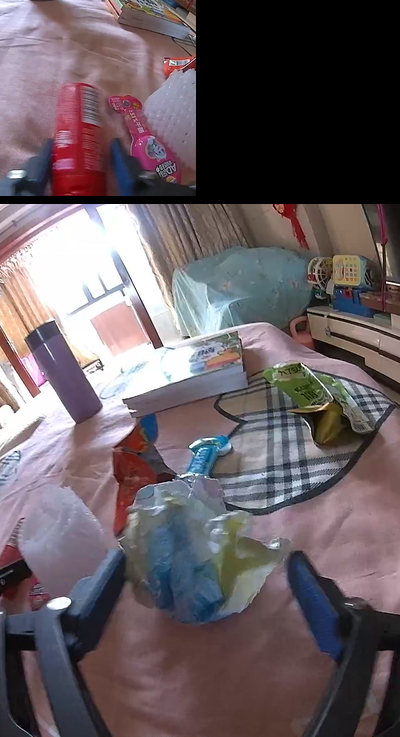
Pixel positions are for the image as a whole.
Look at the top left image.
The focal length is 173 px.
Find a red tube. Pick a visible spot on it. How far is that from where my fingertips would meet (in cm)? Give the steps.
Where the fingertips would meet: pixel (81, 144), depth ≈ 13.1 cm
Red tube: pixel (79, 138), depth ≈ 10.1 cm
Ahead = object depth - fingertip depth = 10.1 - 13.1 = -3.0 cm
Right of the fingertips ≈ -0.1 cm
Down from the fingertips ≈ -1.1 cm
Distance = √(ahead² + right² + down²) = √((-3.0)² + (-0.1)² + (-1.1)²) = 3.2 cm
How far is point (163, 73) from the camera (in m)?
0.202
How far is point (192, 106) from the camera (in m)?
0.105
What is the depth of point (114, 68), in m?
0.187
